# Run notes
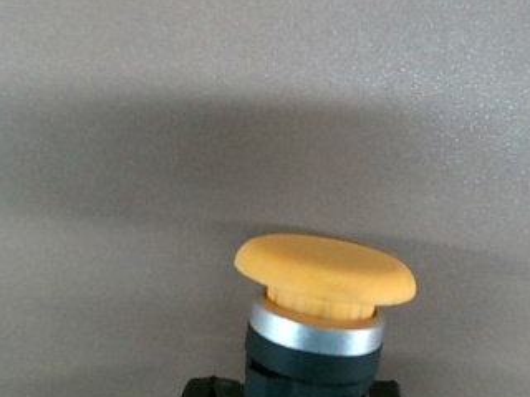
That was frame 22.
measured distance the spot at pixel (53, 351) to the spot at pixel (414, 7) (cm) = 13.7
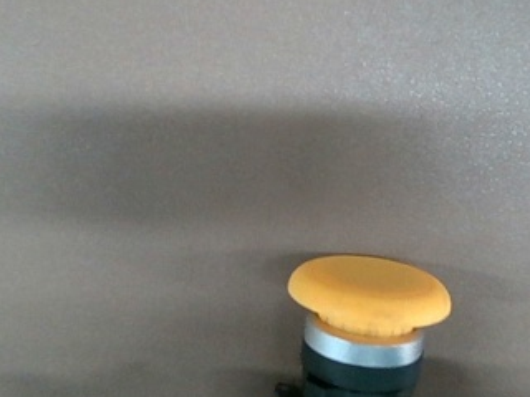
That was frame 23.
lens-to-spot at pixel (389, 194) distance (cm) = 17.0
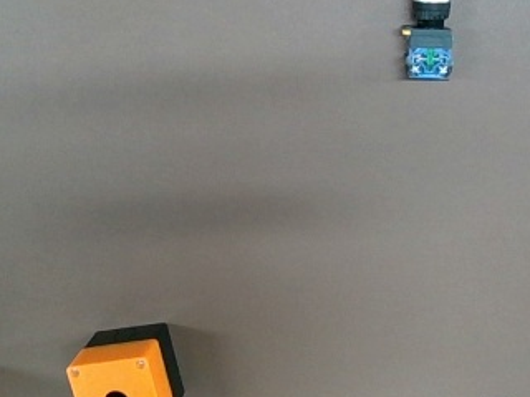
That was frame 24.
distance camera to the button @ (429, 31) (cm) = 48.4
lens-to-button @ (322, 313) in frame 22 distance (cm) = 12.9
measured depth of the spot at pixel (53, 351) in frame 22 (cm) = 18.7
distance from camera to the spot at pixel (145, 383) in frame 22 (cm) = 18.5
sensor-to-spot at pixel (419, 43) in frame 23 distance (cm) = 16.4
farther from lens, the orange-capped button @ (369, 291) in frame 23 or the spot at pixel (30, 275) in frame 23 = spot at pixel (30, 275) in frame 23
